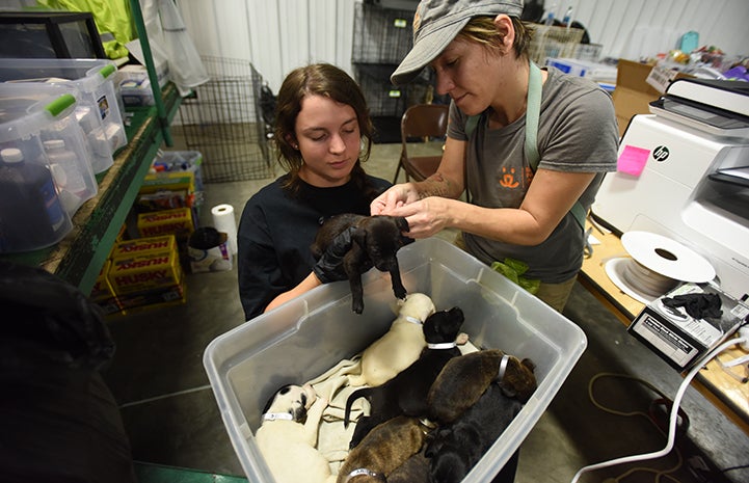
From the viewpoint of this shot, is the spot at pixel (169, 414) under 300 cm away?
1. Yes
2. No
1.
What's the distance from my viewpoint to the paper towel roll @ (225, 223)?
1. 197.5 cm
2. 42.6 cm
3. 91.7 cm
1.
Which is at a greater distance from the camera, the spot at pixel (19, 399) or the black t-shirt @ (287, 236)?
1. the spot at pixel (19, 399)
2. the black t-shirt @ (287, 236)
2.
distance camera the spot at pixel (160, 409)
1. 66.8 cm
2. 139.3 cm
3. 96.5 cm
2.
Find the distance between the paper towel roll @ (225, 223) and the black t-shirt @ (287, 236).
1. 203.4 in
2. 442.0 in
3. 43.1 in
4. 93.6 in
3.
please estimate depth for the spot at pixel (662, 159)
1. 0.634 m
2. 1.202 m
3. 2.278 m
2.
